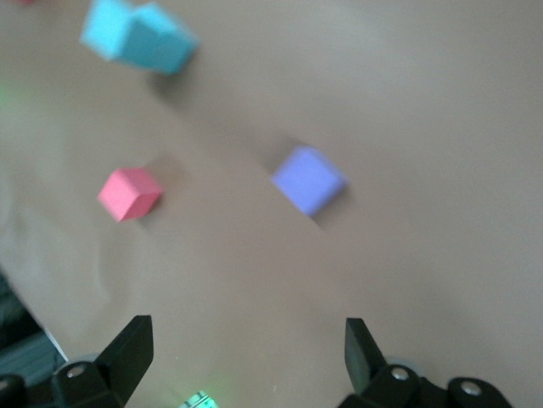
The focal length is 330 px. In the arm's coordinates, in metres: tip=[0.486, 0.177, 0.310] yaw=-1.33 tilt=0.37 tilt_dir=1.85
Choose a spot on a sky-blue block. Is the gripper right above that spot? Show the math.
Sky-blue block: at (142, 37)
Going straight down, the gripper lands at: (345, 219)
Offset right in the picture ≈ -0.256 m
Offset up in the picture ≈ 0.246 m
Picture right, in the arm's axes = (cos(yaw), sin(yaw)) = (cos(-1.33), sin(-1.33)) = (0.238, -0.971)
Picture up, in the arm's axes = (-sin(yaw), cos(yaw)) = (0.971, 0.238)
Move = offset right × picture right + offset up × picture up = -0.256 × (0.238, -0.971) + 0.246 × (0.971, 0.238) = (0.178, 0.307) m
Goal = tip + move = (0.486, 0.177) + (0.178, 0.307) = (0.664, 0.484) m
Length of the move = √(0.178² + 0.307²) = 0.355 m
Lined up (within 0.02 m)? 0.355 ≥ 0.02, so no
